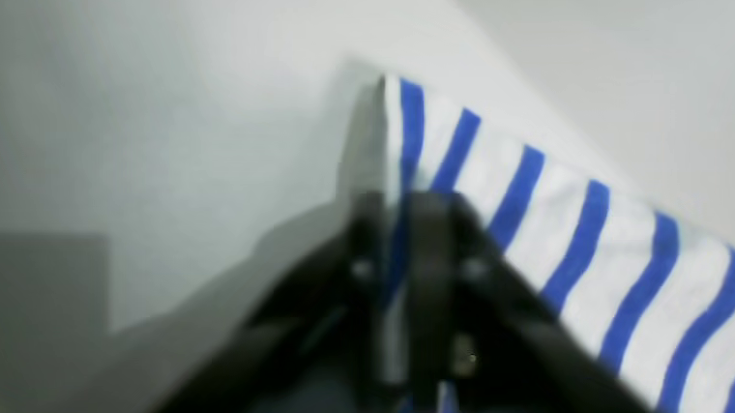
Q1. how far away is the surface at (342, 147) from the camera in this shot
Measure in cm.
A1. 11.9 centimeters

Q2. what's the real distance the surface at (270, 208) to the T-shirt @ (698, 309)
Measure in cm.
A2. 11.3 centimeters

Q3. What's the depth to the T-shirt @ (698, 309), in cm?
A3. 13.1 centimeters

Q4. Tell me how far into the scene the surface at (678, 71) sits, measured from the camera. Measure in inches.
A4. 5.1 inches

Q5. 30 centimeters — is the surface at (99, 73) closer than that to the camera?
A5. Yes

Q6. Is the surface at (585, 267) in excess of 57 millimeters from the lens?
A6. Yes

